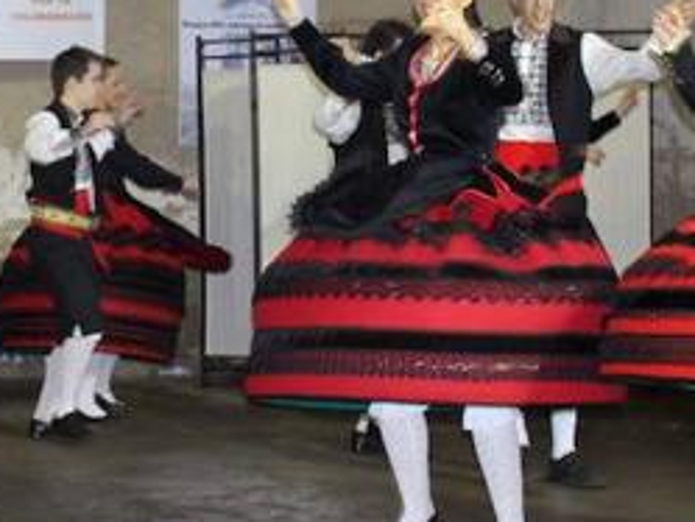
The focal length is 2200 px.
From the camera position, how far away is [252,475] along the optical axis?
284 inches

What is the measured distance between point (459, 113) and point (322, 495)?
1.81 meters

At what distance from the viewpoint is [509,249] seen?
16.8 ft

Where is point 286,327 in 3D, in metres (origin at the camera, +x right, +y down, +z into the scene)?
(-0.15, 0.16, 5.25)

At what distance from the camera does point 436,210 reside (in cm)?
519

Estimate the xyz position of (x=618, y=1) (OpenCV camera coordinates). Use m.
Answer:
(1.39, -1.34, 11.38)

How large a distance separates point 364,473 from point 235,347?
341cm

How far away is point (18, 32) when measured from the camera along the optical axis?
11.3m

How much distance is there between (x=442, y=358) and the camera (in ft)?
16.6

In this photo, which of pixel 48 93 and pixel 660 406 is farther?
pixel 48 93

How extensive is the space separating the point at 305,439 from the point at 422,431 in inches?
112

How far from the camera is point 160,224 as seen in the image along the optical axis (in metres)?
9.13

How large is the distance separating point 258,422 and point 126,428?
53cm

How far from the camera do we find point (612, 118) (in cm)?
714

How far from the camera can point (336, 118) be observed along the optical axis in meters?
7.64

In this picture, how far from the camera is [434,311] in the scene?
5051mm

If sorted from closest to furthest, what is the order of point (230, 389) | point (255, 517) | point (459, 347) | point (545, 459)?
point (459, 347)
point (255, 517)
point (545, 459)
point (230, 389)

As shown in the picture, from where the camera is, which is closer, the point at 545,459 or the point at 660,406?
the point at 545,459

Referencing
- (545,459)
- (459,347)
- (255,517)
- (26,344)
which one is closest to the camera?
(459,347)

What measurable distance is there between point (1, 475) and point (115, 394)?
3117mm

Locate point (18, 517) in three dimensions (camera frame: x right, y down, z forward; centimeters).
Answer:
(-94, 73, 627)

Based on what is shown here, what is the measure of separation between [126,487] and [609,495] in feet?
4.92

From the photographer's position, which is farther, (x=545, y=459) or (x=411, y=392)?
(x=545, y=459)
